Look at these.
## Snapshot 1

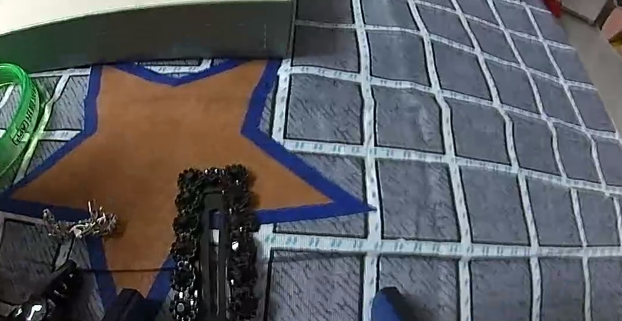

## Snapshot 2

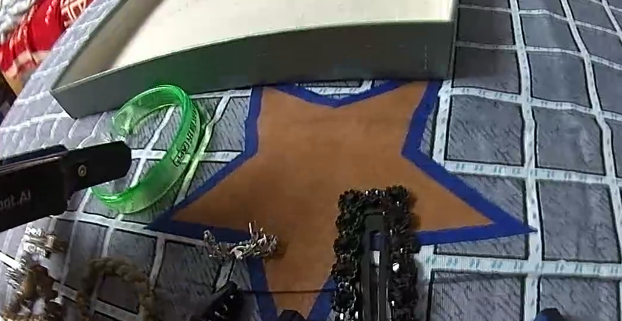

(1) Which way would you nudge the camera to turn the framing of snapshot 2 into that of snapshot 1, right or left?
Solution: right
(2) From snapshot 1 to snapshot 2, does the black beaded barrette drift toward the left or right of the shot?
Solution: right
